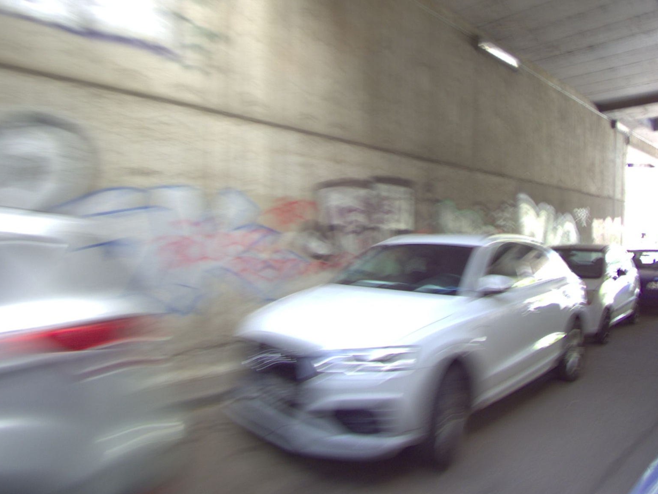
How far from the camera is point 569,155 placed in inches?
420

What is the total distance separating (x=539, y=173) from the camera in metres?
9.56

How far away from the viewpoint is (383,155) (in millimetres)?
6176

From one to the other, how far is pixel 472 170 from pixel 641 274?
3873mm

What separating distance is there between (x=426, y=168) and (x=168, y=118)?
412 cm

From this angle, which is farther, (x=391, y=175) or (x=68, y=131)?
(x=391, y=175)

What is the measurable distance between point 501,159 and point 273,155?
5382 millimetres

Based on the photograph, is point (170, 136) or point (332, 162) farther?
point (332, 162)

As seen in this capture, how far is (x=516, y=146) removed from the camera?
349 inches

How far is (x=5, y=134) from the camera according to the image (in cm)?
331

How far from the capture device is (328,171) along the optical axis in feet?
18.0

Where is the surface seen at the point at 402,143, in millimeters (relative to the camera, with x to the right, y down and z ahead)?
(1115, -1502, 6417)

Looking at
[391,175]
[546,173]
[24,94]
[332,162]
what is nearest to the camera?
[24,94]

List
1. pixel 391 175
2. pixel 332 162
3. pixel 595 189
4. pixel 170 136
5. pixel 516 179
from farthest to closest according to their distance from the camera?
1. pixel 595 189
2. pixel 516 179
3. pixel 391 175
4. pixel 332 162
5. pixel 170 136

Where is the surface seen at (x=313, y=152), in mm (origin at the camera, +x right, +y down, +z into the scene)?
(-189, -1145, 5340)

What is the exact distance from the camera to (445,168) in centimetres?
719

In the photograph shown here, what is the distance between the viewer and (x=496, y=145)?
8322 millimetres

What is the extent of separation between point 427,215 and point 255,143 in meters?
3.24

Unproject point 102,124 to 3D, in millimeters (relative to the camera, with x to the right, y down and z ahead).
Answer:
(-2013, -1051, 3800)

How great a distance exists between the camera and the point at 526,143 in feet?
30.0

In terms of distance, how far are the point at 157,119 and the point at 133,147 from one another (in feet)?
1.17

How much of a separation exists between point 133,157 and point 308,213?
6.85 feet
